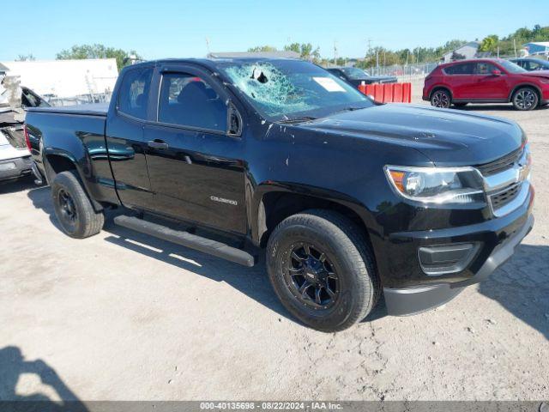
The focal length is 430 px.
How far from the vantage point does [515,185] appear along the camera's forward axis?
270cm

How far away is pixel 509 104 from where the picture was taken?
1476 cm

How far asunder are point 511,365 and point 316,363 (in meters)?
1.15

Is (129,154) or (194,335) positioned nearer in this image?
(194,335)

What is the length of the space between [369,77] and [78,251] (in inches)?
675

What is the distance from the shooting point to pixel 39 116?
16.4 ft

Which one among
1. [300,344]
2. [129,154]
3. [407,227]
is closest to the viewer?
[407,227]

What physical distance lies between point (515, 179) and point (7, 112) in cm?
788

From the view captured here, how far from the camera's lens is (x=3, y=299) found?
3777 millimetres

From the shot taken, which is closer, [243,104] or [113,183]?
[243,104]

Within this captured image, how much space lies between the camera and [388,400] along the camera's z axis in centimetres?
235

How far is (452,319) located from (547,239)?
1.70 m

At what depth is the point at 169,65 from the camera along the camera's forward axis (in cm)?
368

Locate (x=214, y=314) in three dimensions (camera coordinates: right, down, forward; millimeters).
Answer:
(-466, 835, 3293)

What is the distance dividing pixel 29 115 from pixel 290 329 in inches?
166

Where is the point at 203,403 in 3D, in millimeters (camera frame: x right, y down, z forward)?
(-402, 1124, 2432)

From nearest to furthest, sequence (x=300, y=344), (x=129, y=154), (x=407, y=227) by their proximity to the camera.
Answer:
(x=407, y=227), (x=300, y=344), (x=129, y=154)

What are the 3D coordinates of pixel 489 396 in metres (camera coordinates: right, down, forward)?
(1.15, 1.03, 2.30)

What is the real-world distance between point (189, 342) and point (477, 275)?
1917 millimetres

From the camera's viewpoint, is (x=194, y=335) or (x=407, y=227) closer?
(x=407, y=227)

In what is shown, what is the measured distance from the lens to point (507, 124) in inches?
120

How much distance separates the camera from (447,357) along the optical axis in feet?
8.63

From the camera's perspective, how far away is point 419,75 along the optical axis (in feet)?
172
